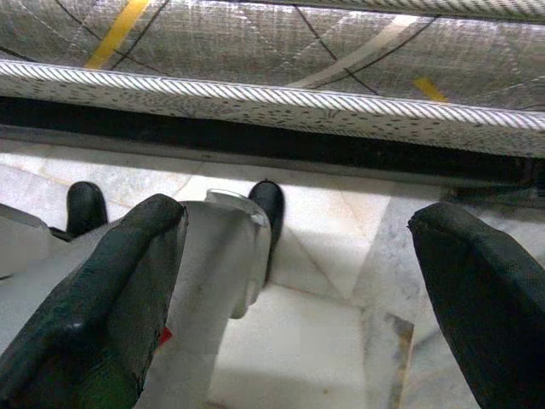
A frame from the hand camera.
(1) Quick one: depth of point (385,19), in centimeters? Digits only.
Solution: 18.8
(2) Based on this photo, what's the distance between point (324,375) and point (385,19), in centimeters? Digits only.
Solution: 62.5
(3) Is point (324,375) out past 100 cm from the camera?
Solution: No
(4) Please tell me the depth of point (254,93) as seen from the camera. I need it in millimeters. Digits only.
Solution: 246
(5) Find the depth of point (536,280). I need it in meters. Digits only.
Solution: 0.061
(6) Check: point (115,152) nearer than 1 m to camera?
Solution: Yes
